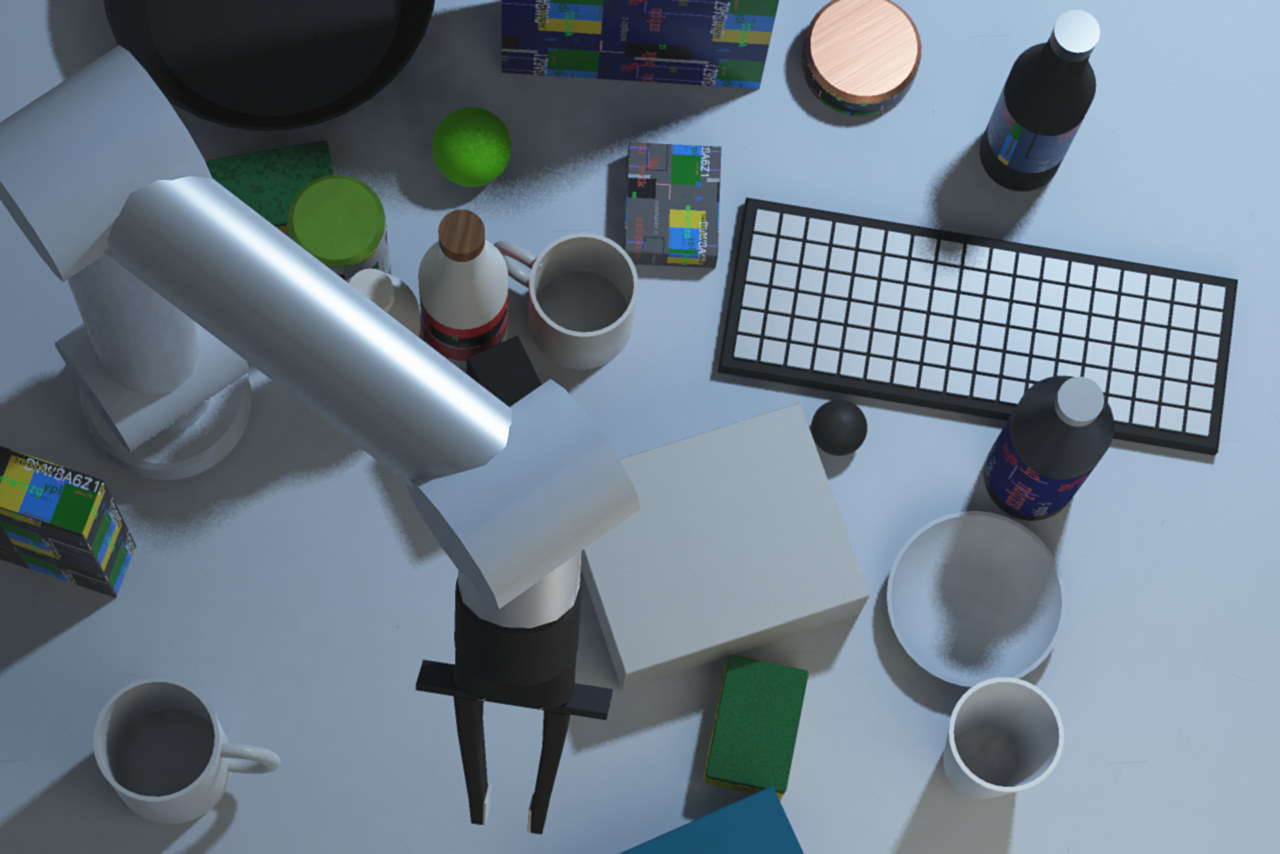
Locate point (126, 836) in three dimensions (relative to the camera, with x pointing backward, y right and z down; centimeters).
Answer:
(-212.9, -34.7, 27.7)

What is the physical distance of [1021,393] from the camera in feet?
7.290

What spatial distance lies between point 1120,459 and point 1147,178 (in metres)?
0.213

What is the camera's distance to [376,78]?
2.257m

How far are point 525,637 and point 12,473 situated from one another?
423mm

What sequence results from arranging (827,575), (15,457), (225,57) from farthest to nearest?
(225,57) → (827,575) → (15,457)

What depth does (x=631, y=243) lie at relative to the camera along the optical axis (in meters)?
2.227

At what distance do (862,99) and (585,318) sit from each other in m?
0.254

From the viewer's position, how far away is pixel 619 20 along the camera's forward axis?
2180 millimetres

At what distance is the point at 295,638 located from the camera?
217.0 centimetres

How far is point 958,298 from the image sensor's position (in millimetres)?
2241

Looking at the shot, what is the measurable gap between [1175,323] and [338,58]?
63.1cm

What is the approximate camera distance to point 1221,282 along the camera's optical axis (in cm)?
225.3

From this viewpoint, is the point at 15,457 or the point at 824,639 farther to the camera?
the point at 824,639

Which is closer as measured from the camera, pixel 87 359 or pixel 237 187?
pixel 87 359

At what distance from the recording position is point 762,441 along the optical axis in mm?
2160

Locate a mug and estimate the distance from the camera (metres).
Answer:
(170, 751), 2.142 metres

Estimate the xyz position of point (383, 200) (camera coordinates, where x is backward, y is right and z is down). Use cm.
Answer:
(-225.6, -18.4, -16.2)
